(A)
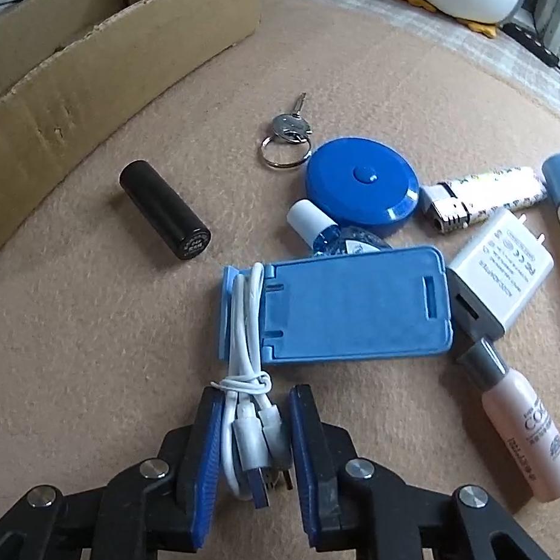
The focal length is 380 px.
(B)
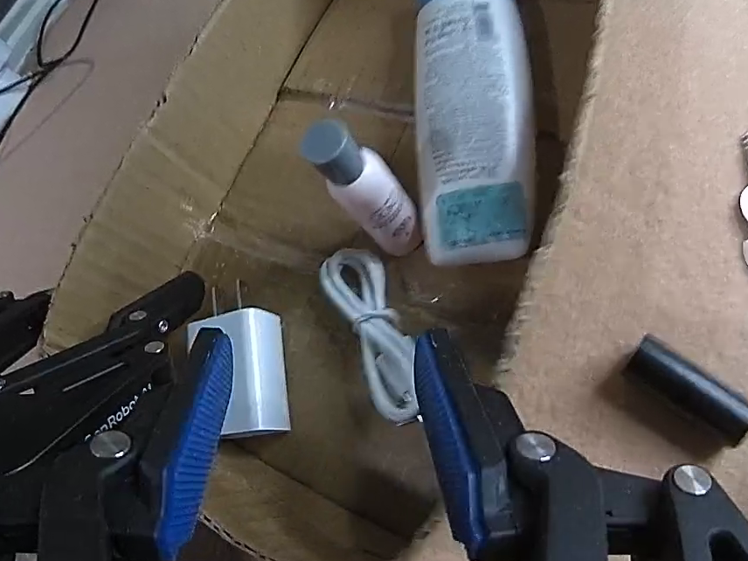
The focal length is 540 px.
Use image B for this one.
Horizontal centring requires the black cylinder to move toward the left.
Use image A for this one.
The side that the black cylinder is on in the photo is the left.
